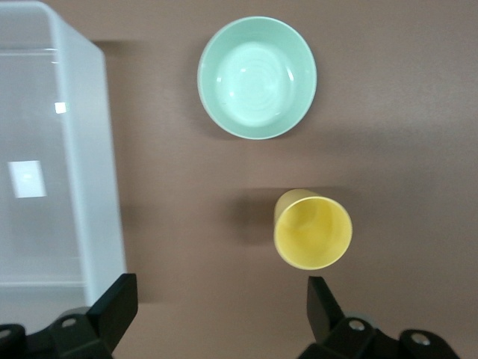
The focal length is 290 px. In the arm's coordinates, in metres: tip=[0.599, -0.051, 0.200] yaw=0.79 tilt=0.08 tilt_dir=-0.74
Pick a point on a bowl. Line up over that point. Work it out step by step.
Bowl: pixel (258, 70)
Where the gripper would land: (232, 205)
Error right in the image ≈ 0.033 m
Error up in the image ≈ 0.161 m
Image right, in the arm's axes = (cos(yaw), sin(yaw)) = (cos(0.79), sin(0.79)) = (0.704, 0.710)
Image up, in the arm's axes = (-sin(yaw), cos(yaw)) = (-0.710, 0.704)
Move = error right × image right + error up × image up = 0.033 × (0.704, 0.710) + 0.161 × (-0.710, 0.704) = (-0.091, 0.137) m
Goal = tip + move = (0.599, -0.051) + (-0.091, 0.137) = (0.508, 0.086) m
Distance to move = √((-0.091)² + 0.137²) = 0.164 m
Lined up to begin with (within 0.02 m)? 0.164 ≥ 0.02, so no
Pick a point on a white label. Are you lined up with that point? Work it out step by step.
White label: pixel (25, 172)
Where the gripper would land: (232, 205)
Error right in the image ≈ -0.258 m
Error up in the image ≈ 0.047 m
Image right, in the arm's axes = (cos(yaw), sin(yaw)) = (cos(0.79), sin(0.79)) = (0.704, 0.710)
Image up, in the arm's axes = (-sin(yaw), cos(yaw)) = (-0.710, 0.704)
Move = error right × image right + error up × image up = -0.258 × (0.704, 0.710) + 0.047 × (-0.710, 0.704) = (-0.215, -0.150) m
Goal = tip + move = (0.599, -0.051) + (-0.215, -0.150) = (0.384, -0.201) m
Distance to move = √((-0.215)² + (-0.150)²) = 0.262 m
Lined up (within 0.02 m)? 0.262 ≥ 0.02, so no
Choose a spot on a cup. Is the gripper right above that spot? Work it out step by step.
Cup: pixel (312, 224)
Where the gripper would land: (232, 205)
Error right in the image ≈ 0.101 m
Error up in the image ≈ -0.027 m
Image right, in the arm's axes = (cos(yaw), sin(yaw)) = (cos(0.79), sin(0.79)) = (0.704, 0.710)
Image up, in the arm's axes = (-sin(yaw), cos(yaw)) = (-0.710, 0.704)
Move = error right × image right + error up × image up = 0.101 × (0.704, 0.710) + (-0.027) × (-0.710, 0.704) = (0.090, 0.053) m
Goal = tip + move = (0.599, -0.051) + (0.090, 0.053) = (0.689, 0.002) m
Distance to move = √(0.090² + 0.053²) = 0.104 m
Lined up (within 0.02 m)? 0.104 ≥ 0.02, so no
